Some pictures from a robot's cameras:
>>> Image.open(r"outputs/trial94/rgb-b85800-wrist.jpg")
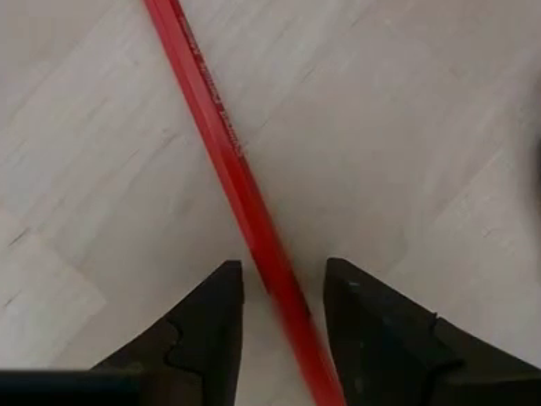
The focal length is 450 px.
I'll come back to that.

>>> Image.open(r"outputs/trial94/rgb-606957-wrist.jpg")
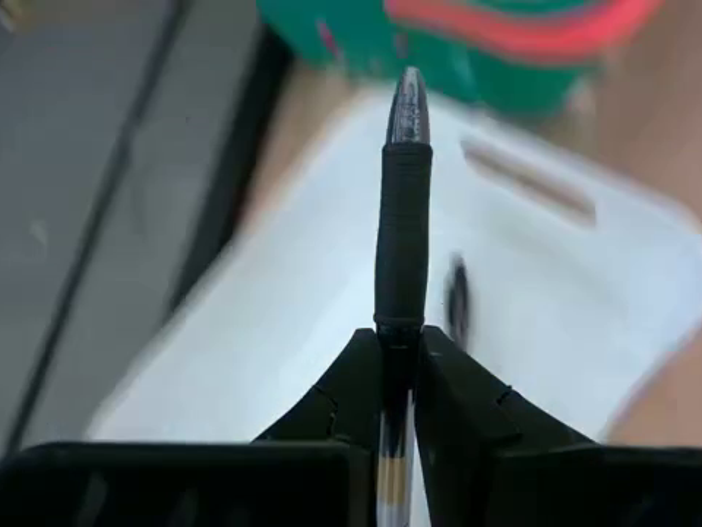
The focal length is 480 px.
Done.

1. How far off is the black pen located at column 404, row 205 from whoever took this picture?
About 9.9 cm.
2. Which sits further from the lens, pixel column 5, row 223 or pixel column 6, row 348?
Pixel column 5, row 223.
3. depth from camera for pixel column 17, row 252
About 183.3 cm.
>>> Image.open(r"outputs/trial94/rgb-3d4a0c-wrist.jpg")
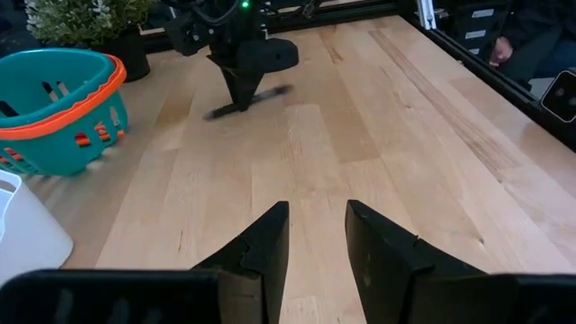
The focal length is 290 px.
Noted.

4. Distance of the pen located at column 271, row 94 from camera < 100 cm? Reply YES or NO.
YES.
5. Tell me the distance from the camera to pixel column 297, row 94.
About 43.5 cm.
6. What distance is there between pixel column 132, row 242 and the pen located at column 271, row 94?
About 27.7 cm.
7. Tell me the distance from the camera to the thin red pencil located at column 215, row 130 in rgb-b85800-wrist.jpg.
About 9.8 cm.
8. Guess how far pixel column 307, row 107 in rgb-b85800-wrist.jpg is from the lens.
About 10.2 cm.
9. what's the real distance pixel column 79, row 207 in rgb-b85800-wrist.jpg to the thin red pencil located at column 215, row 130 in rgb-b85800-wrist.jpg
About 3.6 cm.
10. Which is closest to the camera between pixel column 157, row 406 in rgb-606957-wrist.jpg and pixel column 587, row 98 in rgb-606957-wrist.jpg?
Pixel column 157, row 406 in rgb-606957-wrist.jpg.
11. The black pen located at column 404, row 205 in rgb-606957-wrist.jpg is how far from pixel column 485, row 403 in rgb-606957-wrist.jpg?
About 4.5 cm.
